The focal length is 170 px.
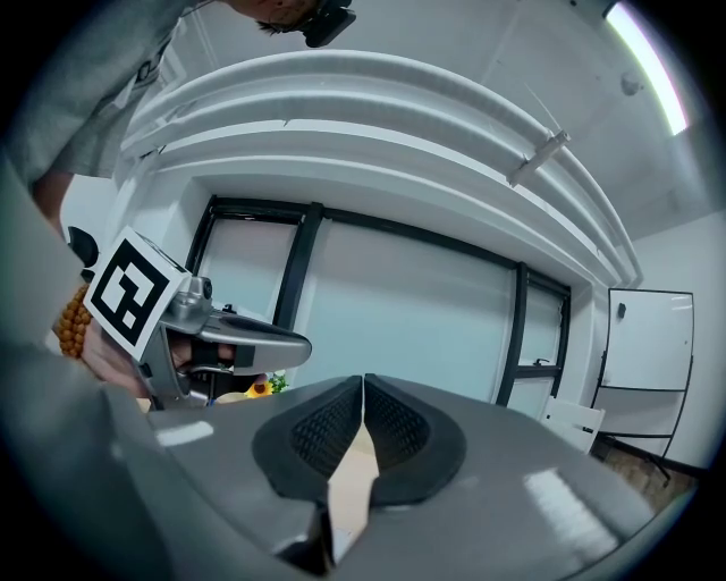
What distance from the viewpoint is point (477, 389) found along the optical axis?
1.062 m

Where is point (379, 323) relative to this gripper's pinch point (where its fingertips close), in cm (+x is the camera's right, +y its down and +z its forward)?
(11.0, 16.5, 96.7)

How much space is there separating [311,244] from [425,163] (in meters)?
0.841

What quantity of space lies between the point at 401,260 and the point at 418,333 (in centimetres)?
50.1

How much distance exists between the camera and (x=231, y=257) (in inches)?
40.61

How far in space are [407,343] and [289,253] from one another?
0.952 metres

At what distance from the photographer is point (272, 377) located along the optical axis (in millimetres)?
472

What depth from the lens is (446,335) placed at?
1.094 meters

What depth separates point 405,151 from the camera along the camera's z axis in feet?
2.508

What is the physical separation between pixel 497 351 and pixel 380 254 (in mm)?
1193

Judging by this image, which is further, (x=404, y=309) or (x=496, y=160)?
(x=404, y=309)

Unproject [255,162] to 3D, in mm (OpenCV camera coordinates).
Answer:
(-646, -765, 783)

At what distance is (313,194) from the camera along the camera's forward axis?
0.945 meters

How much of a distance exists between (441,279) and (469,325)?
394mm

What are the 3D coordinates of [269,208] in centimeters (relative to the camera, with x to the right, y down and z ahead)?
(-65.3, -57.0, 103.4)

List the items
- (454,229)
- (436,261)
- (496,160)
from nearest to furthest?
(496,160) < (454,229) < (436,261)

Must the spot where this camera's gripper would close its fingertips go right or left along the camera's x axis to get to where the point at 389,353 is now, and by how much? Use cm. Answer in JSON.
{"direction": "right", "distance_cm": 17.7}

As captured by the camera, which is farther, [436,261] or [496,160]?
[436,261]

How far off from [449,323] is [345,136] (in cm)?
132.3

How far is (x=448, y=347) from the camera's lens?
108.5cm

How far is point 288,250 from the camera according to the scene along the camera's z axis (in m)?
1.060

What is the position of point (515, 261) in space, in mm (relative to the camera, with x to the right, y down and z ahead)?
(1295, -242, 1157)

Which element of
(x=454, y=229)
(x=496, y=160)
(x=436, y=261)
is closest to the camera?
(x=496, y=160)

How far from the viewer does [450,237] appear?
1.130 metres

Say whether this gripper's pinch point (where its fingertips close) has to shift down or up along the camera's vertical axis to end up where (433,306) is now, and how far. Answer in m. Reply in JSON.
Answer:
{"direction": "down", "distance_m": 0.063}

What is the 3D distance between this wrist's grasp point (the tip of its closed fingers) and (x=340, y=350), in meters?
0.997

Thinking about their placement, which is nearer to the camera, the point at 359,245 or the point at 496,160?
the point at 496,160
